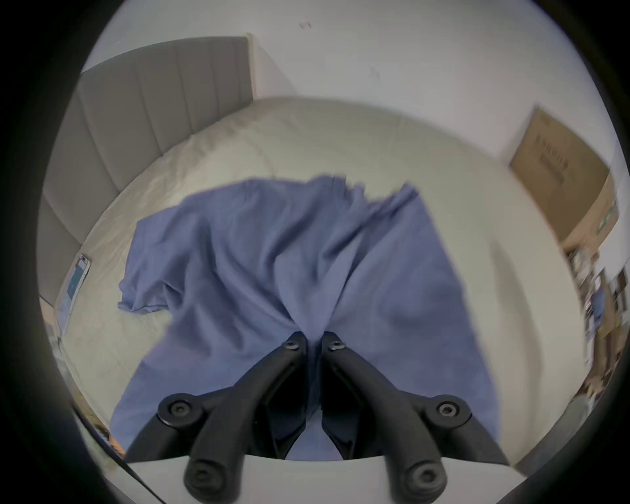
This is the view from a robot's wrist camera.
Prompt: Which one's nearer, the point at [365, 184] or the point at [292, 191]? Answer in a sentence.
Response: From the camera's viewpoint, the closer of the point at [365, 184] and the point at [292, 191] is the point at [292, 191].

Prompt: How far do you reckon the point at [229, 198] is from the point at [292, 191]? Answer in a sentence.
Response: The segment joining the point at [229, 198] and the point at [292, 191] has a length of 0.082m.

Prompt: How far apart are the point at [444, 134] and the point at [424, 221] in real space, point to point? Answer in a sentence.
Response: From the point at [444, 134] to the point at [424, 221] it is 0.813m.

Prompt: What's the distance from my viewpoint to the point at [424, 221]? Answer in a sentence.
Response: The point at [424, 221] lies at roughly 0.230m from the camera.

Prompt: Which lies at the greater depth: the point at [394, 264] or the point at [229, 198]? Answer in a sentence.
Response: Comparing how far the point at [394, 264] and the point at [229, 198] are from the camera, the farther is the point at [229, 198].

